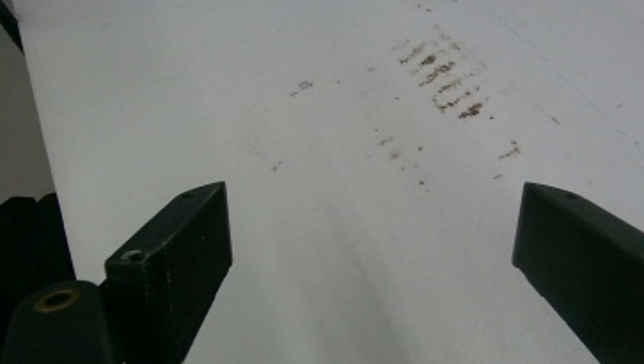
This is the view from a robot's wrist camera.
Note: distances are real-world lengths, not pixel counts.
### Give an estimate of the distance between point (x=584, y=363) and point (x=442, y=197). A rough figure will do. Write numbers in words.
ninety-six millimetres

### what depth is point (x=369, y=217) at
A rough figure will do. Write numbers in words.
two hundred four millimetres

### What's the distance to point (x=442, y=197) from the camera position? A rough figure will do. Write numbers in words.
two hundred three millimetres

